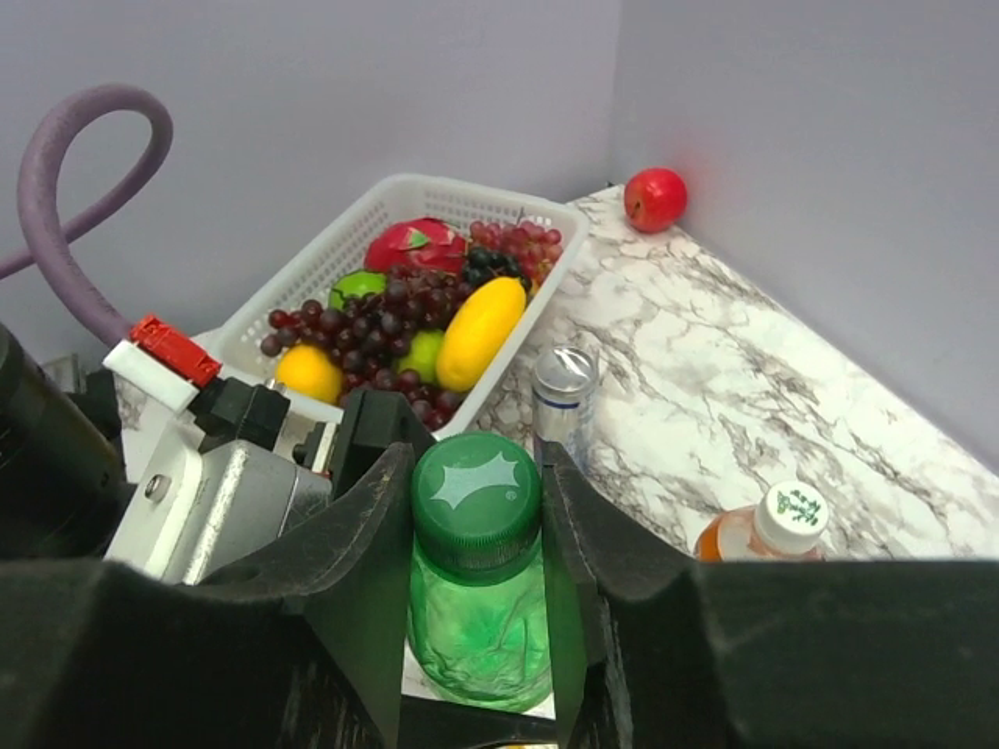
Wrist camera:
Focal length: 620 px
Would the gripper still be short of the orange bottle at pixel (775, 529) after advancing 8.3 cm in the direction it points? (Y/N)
N
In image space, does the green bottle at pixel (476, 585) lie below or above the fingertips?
below
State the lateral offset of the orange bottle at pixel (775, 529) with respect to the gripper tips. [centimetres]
right 13.5
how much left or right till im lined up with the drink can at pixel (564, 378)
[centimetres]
right 5.3
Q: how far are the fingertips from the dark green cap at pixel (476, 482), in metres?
0.024
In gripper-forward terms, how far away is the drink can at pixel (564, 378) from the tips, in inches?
8.5
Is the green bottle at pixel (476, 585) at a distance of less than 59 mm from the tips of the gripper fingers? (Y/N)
Y
